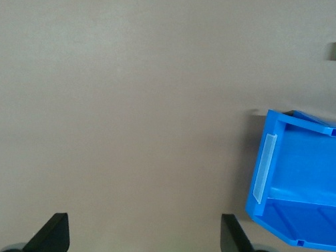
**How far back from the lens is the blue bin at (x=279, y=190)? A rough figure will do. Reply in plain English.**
From the viewpoint of this photo, the blue bin at (x=279, y=190) is 0.63 m away.

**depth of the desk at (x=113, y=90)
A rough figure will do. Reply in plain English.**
The distance from the camera to the desk at (x=113, y=90) is 0.59 m.

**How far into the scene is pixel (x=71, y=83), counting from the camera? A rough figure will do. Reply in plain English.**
The estimated depth of pixel (x=71, y=83) from the camera is 0.59 m.

